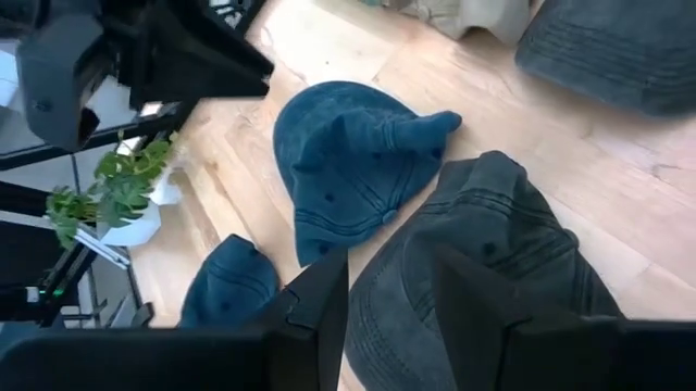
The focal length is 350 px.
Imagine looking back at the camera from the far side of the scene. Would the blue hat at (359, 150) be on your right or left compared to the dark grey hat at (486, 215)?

Right

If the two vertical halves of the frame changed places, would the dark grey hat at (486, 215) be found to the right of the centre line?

No

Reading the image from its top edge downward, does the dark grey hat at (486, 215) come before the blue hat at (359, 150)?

No

